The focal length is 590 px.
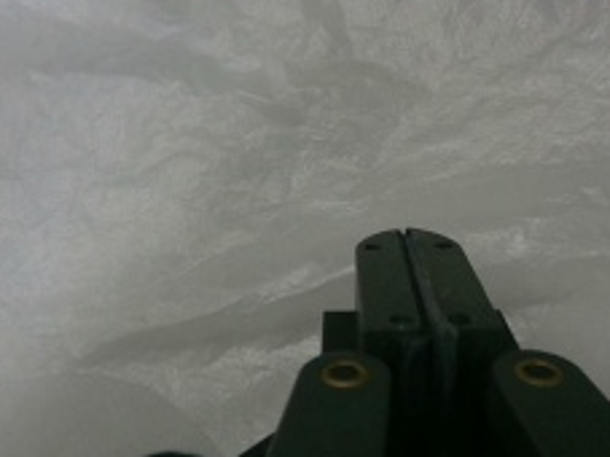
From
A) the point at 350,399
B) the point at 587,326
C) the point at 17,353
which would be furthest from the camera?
the point at 17,353

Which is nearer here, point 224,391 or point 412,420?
point 412,420

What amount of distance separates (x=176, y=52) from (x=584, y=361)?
12.7 centimetres

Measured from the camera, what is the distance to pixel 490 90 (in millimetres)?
135

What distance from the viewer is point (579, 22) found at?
139 millimetres

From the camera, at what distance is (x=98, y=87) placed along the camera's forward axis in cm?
16.1

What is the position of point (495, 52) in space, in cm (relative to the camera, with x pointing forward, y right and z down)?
(14.0, 4.7, -4.3)

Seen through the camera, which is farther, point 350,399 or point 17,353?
point 17,353

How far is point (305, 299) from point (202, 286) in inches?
0.89

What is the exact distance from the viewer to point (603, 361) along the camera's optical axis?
0.101m

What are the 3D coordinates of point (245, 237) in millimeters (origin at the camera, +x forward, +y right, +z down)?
(130, -13, 2)

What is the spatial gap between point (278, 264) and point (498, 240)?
0.046 metres

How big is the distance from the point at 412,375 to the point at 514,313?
1.74 inches

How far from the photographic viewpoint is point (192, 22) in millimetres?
166

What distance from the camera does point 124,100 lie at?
0.514 ft

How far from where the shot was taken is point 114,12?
0.575 feet

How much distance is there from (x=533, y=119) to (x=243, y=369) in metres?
0.083

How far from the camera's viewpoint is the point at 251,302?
122mm

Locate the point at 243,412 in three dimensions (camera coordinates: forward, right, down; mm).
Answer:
(111, -11, 35)

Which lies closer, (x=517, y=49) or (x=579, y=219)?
(x=579, y=219)

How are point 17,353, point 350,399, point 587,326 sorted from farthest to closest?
point 17,353, point 587,326, point 350,399

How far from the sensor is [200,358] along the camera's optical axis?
0.119m

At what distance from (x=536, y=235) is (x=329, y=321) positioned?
5.2cm
